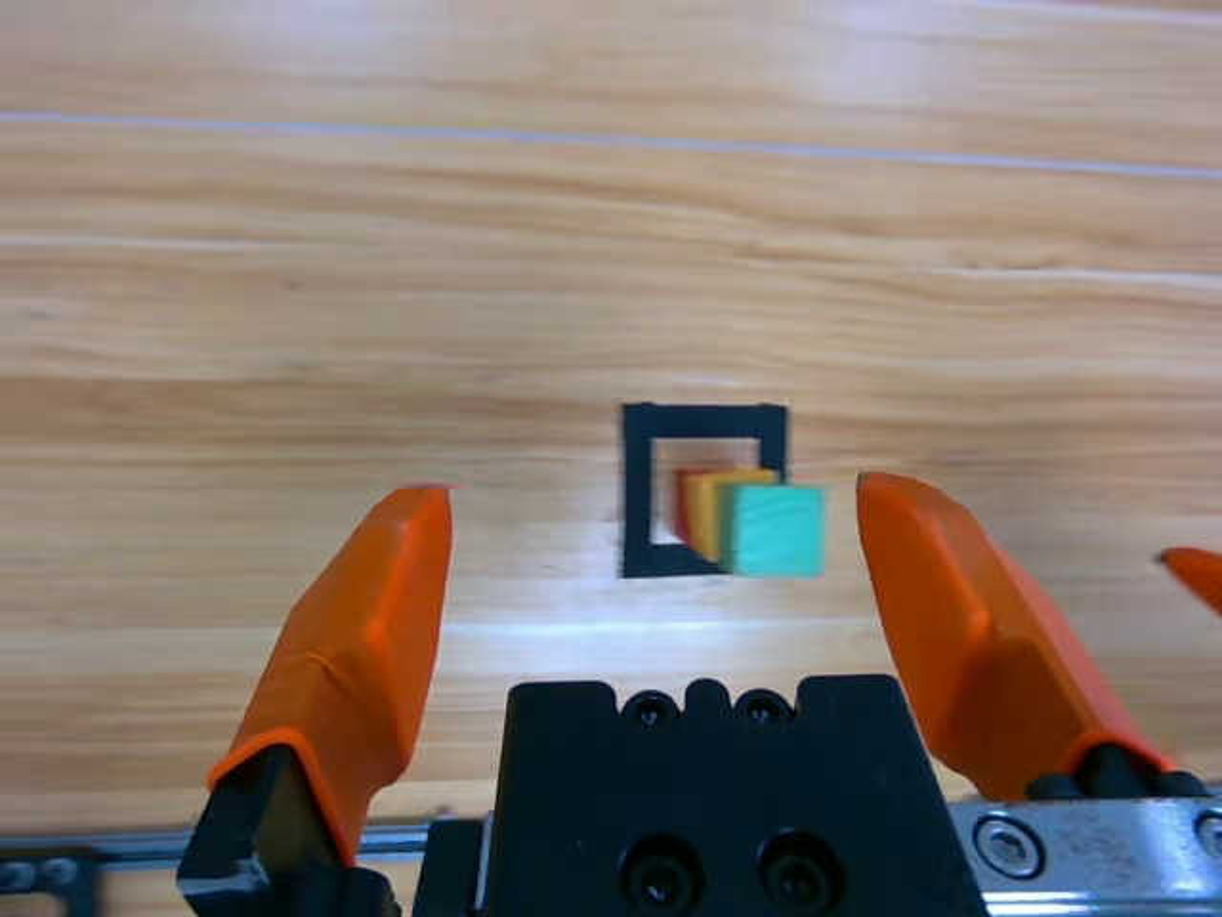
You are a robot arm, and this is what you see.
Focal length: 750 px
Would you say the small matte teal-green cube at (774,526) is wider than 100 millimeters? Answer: no
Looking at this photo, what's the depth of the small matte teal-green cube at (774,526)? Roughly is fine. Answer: ~37 centimeters
